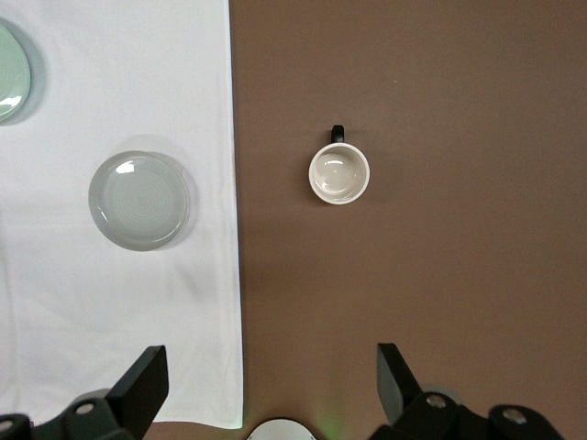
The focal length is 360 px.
In this photo, of point 181,413 and point 27,48, the more distant one is point 181,413.
The photo places point 506,24 at a depth of 589 mm.
From the look of it, point 128,228 is 660 mm from the camera.
Point 562,114 has a depth from the camera of 607 mm.
